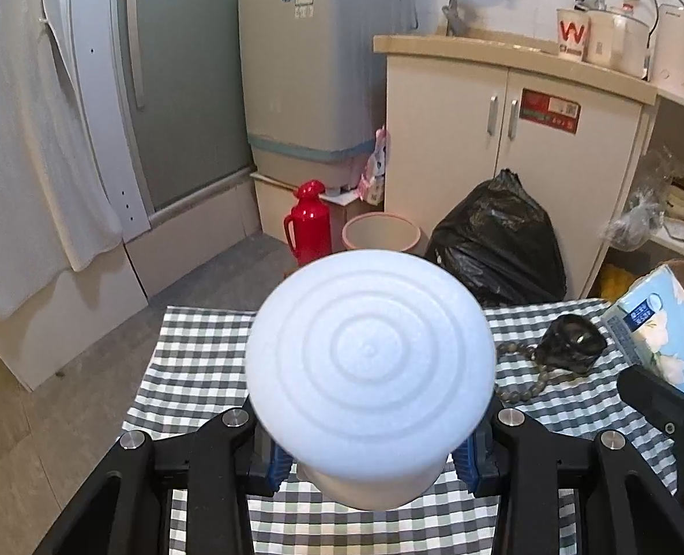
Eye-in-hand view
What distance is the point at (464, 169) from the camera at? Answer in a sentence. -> Relative to the camera, the point at (464, 169) sits at a depth of 35.1 inches.
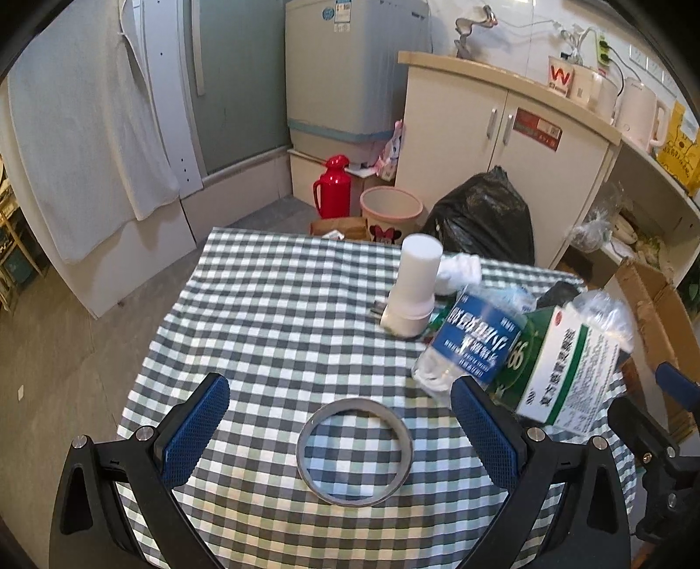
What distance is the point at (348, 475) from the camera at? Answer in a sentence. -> Relative to the camera, the point at (348, 475) sits at a depth of 6.8 inches.
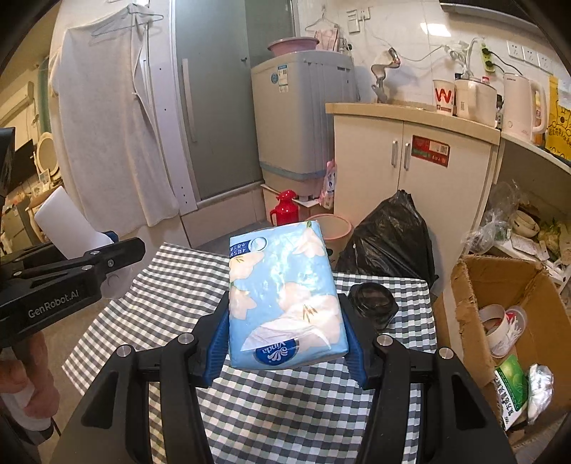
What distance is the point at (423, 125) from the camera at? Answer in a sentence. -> Relative to the camera, the point at (423, 125) sits at a depth of 22.1 inches.
